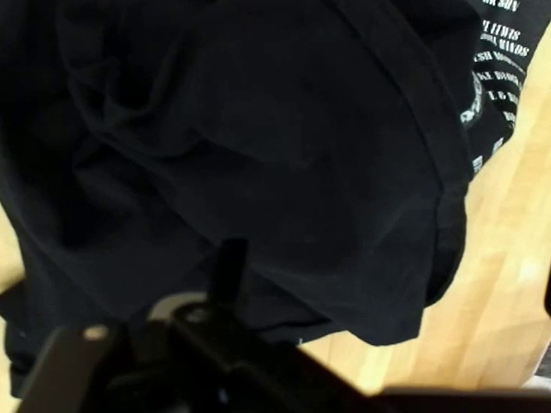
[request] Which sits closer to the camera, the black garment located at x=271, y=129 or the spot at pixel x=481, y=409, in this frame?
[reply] The spot at pixel x=481, y=409
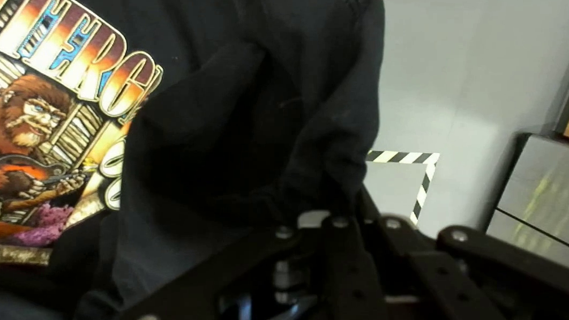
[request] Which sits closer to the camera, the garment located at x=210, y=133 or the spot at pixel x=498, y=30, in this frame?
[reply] The garment located at x=210, y=133
